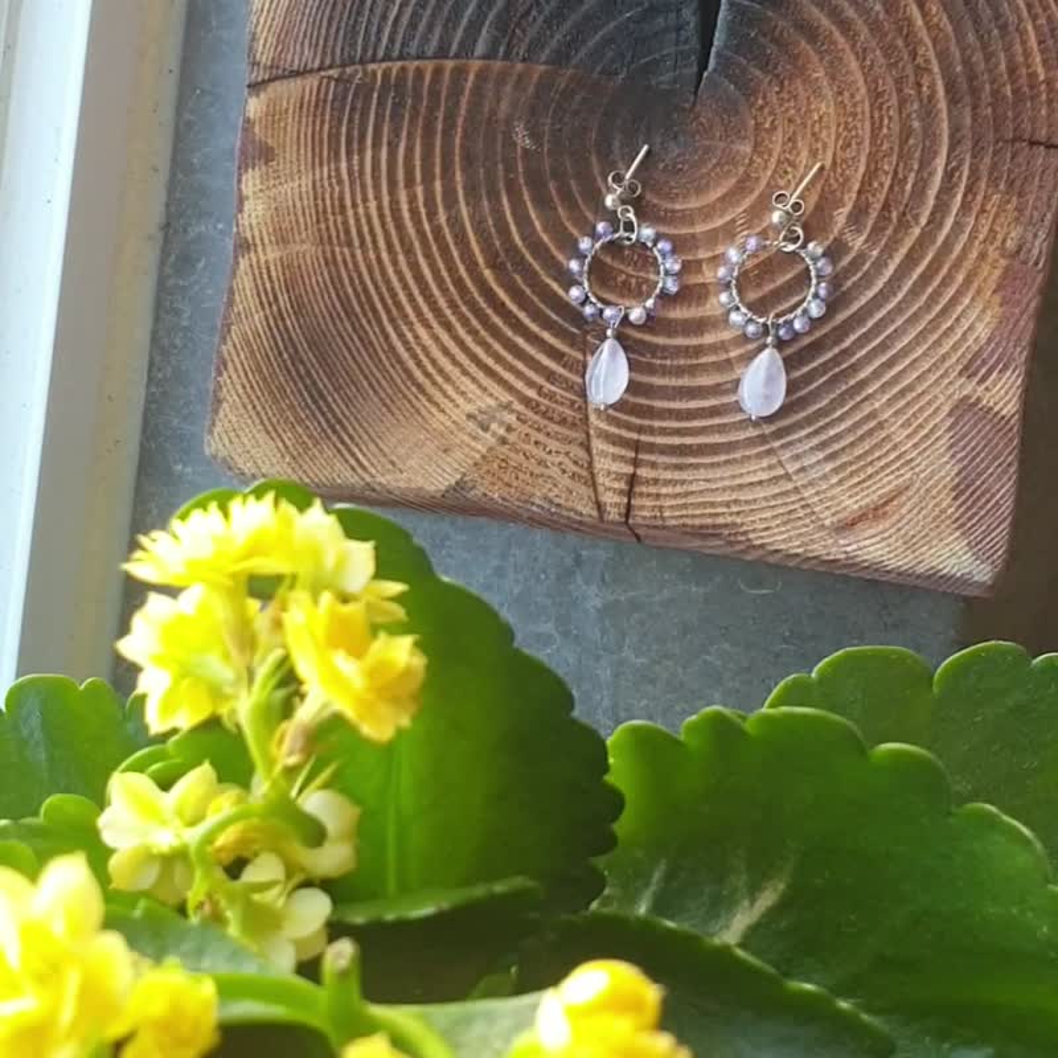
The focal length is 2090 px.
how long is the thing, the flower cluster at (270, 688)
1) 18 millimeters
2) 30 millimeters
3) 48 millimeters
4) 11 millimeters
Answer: 3
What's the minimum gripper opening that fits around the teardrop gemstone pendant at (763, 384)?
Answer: 8 millimeters
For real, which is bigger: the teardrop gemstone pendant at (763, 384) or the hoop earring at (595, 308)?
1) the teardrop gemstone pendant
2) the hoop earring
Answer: 2
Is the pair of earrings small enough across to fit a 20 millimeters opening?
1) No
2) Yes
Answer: 1
